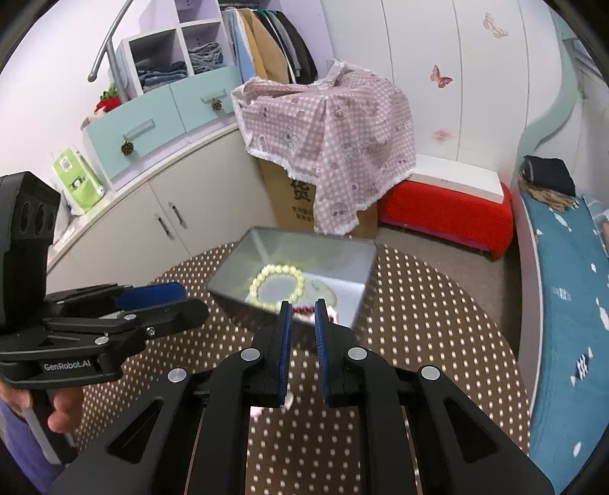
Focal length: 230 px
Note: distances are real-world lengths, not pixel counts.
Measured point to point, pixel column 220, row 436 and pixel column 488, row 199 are 1.27 m apart.
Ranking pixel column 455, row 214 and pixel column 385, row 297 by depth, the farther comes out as pixel column 455, row 214.
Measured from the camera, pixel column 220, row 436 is 0.04 m away.
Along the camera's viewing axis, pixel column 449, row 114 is 0.93 m out.
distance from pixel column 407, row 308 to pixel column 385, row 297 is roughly 0.03 m
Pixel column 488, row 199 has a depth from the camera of 0.85 m.
